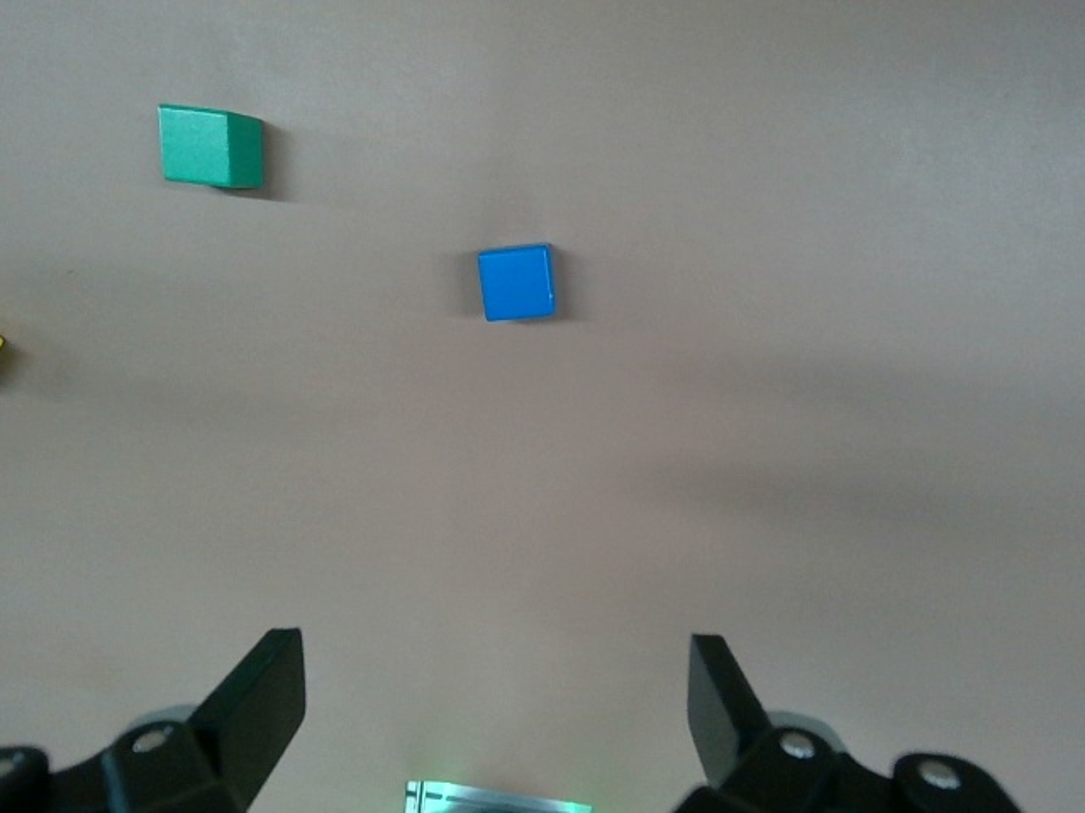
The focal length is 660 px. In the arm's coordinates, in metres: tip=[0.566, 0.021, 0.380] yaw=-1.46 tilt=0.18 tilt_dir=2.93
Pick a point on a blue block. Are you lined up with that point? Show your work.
Blue block: at (514, 275)
Going straight down, the gripper lands at: (554, 351)
Error right in the picture ≈ -0.026 m
Error up in the picture ≈ 0.065 m
Picture right, in the arm's axes = (cos(yaw), sin(yaw)) = (cos(-1.46), sin(-1.46)) = (0.111, -0.994)
Picture up, in the arm's axes = (-sin(yaw), cos(yaw)) = (0.994, 0.111)
Move = error right · picture right + error up · picture up = -0.026 · (0.111, -0.994) + 0.065 · (0.994, 0.111) = (0.062, 0.033) m
New position = tip + move = (0.566, 0.021) + (0.062, 0.033) = (0.628, 0.054) m
Length of the move = √(0.062² + 0.033²) = 0.070 m
Lined up (within 0.02 m)? 0.070 ≥ 0.02, so no
